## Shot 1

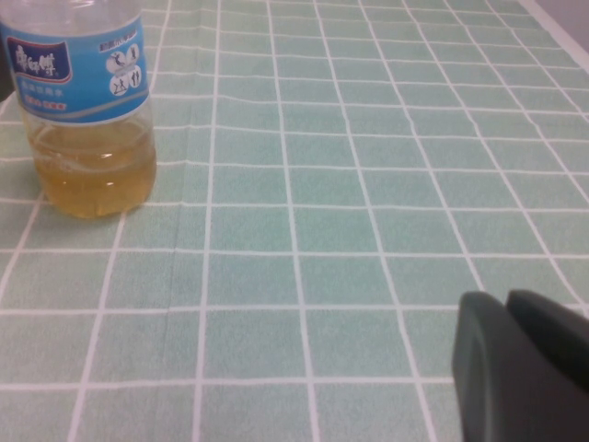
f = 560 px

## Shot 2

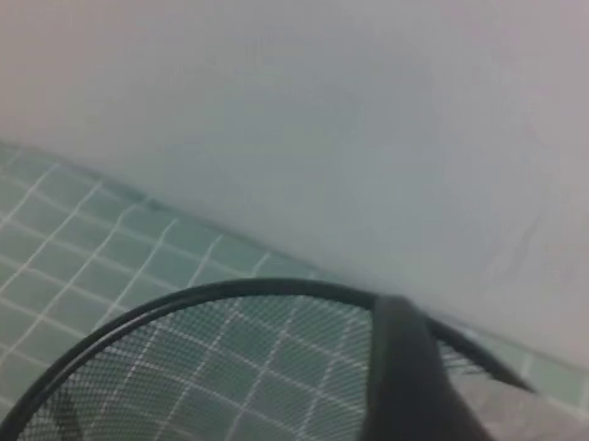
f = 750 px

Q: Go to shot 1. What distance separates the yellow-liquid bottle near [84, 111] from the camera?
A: About 226 mm from the camera.
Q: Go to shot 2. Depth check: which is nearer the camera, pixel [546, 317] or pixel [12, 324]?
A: Pixel [546, 317] is nearer the lens.
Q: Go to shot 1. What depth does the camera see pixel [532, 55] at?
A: I'd say 439 mm.
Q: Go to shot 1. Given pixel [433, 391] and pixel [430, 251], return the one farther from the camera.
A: Pixel [430, 251] is further away.
